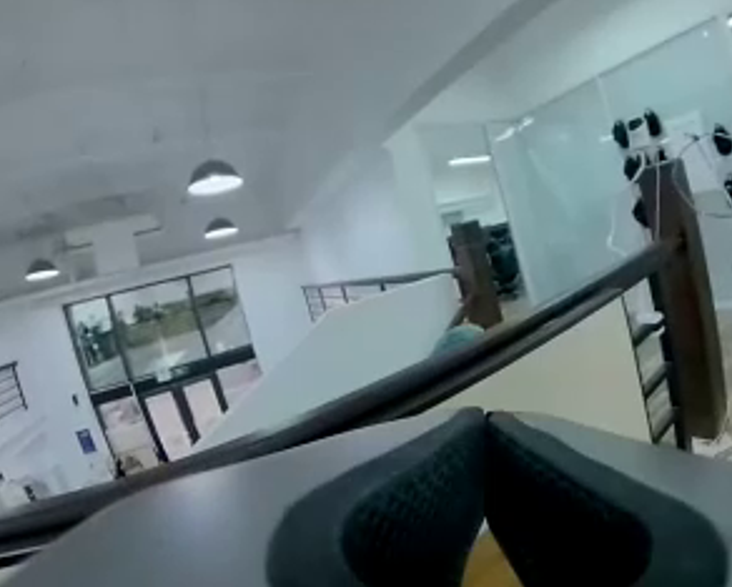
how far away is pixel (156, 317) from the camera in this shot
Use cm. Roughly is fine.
624 centimetres
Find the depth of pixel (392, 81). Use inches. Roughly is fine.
93 inches
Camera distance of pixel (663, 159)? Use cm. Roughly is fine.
240 centimetres
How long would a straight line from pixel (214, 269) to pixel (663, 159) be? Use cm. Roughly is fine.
632 centimetres
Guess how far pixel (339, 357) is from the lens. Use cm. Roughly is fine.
225 centimetres
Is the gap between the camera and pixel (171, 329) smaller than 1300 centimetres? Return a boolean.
true
